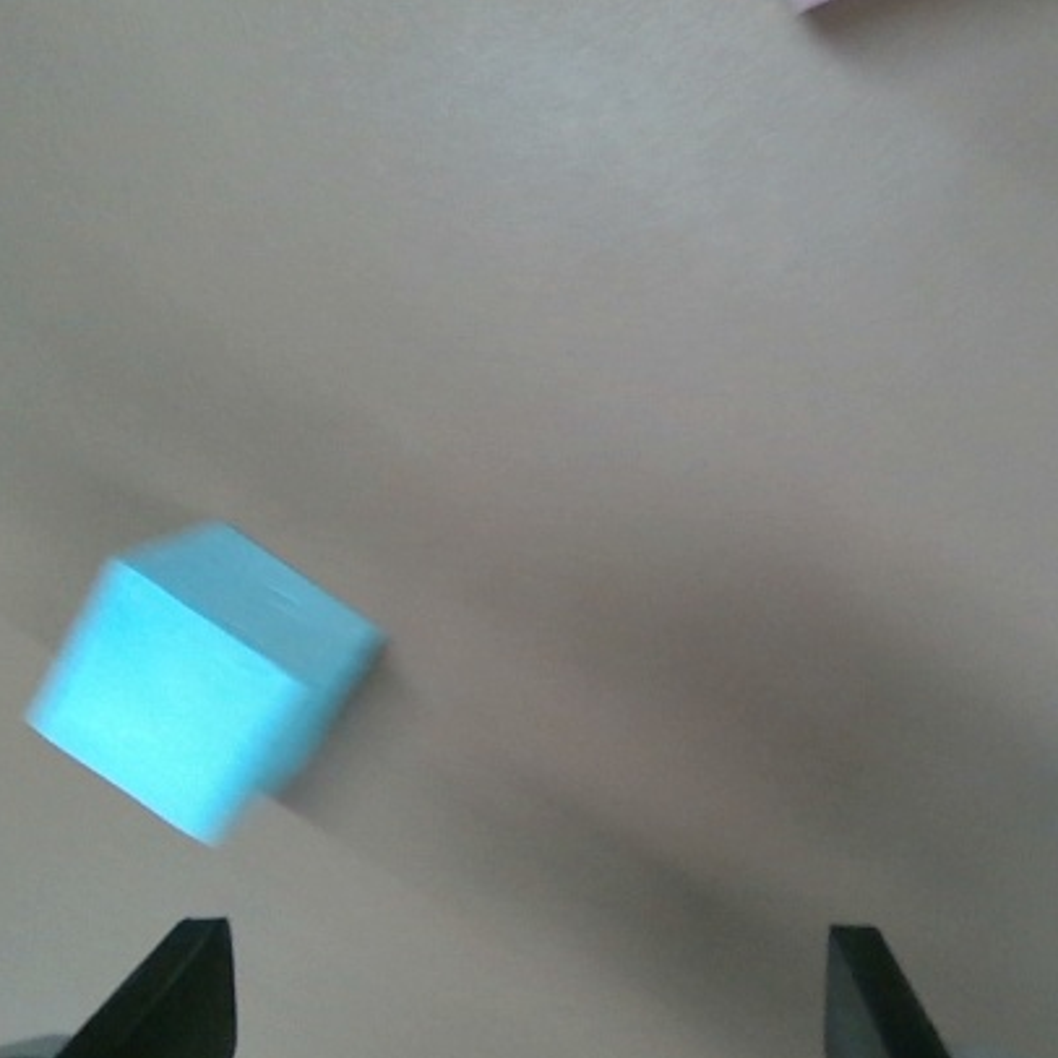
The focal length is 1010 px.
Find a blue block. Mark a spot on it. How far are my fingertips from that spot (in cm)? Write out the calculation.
Where the fingertips would meet: pixel (539, 947), depth ~ 16.4 cm
Blue block: pixel (209, 665), depth ~ 27.3 cm
Ahead = object depth - fingertip depth = 27.3 - 16.4 = 10.9 cm
Right of the fingertips ~ -9.7 cm
Down from the fingertips ~ -3.6 cm
Distance = sqrt(ahead**2 + right**2 + down**2) = sqrt(10.9**2 + (-9.7)**2 + (-3.6)**2) = 15.0 cm
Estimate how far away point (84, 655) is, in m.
0.28
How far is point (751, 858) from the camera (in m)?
0.32
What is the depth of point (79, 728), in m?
0.28
